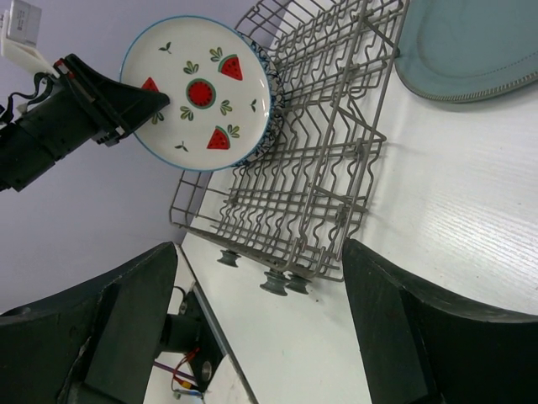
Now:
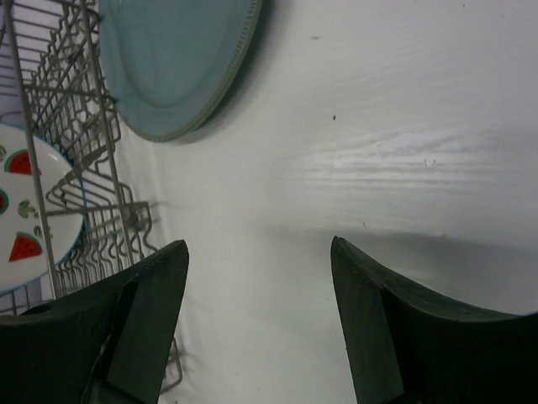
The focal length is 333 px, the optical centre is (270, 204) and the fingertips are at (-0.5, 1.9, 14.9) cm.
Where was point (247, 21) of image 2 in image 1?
out of view
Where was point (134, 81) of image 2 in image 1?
[423, 47]
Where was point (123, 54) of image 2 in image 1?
[425, 25]
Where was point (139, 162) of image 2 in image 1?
[387, 109]
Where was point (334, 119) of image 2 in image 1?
out of view
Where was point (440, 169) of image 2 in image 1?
out of view
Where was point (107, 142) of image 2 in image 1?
[360, 87]
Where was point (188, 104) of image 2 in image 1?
[479, 78]
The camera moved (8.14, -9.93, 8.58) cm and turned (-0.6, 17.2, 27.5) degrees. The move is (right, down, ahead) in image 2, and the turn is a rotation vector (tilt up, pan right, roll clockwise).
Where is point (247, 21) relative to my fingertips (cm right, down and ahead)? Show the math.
In image 1: out of view, so can't triangulate
Depth by eye ≈ 19.2 cm
Right of the camera ≈ -1.4 cm
Down from the camera ≈ -10.7 cm
From the fingertips = (right, down, depth) − fingertips = (-1.4, -10.7, 19.2) − (-0.5, 1.9, 14.9) = (-0.9, -12.6, 4.3) cm
Is that point where the fingertips would close? no
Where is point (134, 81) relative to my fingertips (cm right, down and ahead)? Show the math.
In image 1: (423, 47)
Lens distortion: small
Without the rotation = (423, 47) rotated by (0.6, -17.2, -27.5) degrees = (234, 24)
Disparity in x = 234 − 134 = 100 px
Pixels from centre = 234 − 270 = -36 px
Depth = (focal length × move right − pixels from centre × move ahead) ÷ disparity = (333 × 8.14 − (-36) × 8.58) ÷ 100 = (2710.62 − (-308.88)) ÷ 100 = 3019.5 ÷ 100 = 30.2 cm
Right of the camera ≈ -12.4 cm
Down from the camera ≈ -11.3 cm
From the fingertips = (right, down, depth) − fingertips = (-12.4, -11.3, 30.2) − (-0.5, 1.9, 14.9) = (-11.9, -13.2, 15.3) cm
Is that point where the fingertips would close? no
